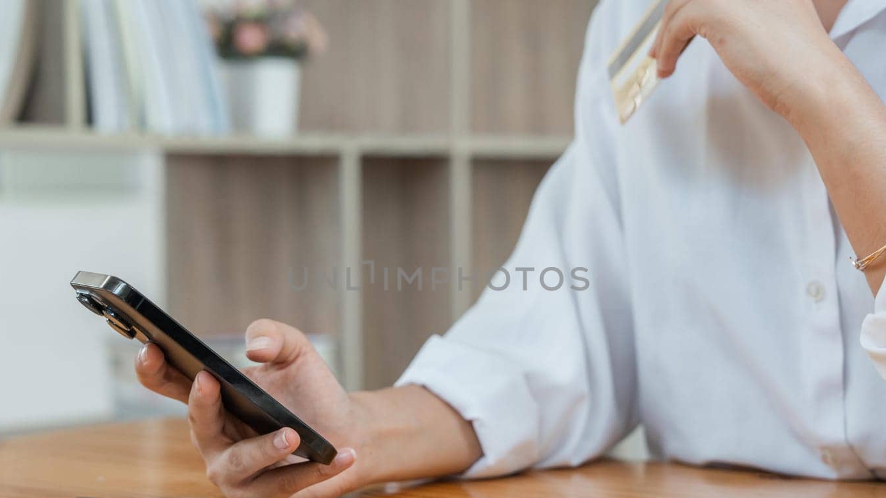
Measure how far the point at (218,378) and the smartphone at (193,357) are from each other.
2.3 cm

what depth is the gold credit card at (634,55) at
97.9 cm

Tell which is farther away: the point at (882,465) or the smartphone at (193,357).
the point at (882,465)

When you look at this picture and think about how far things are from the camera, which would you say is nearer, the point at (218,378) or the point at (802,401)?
the point at (218,378)

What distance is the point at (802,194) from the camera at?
94.3 cm

